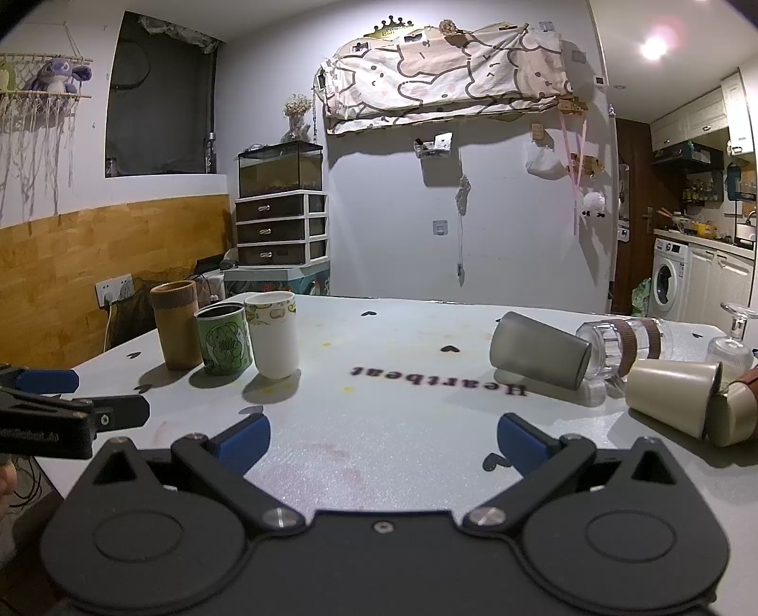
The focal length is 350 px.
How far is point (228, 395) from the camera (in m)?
0.388
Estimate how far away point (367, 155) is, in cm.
126.0
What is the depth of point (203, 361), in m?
0.442
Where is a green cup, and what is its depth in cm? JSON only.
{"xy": [222, 326], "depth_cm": 41.9}
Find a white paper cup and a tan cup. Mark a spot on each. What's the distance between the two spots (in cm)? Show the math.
White paper cup: pixel (269, 313), depth ≈ 38.7 cm
Tan cup: pixel (175, 300), depth ≈ 42.0 cm
Difference across the image ≈ 15.8 cm
Depth difference = 42.0 - 38.7 = 3.3 cm
Total distance = √(difference across the image² + depth difference²) = √(15.8² + 3.3²) = 16.1 cm
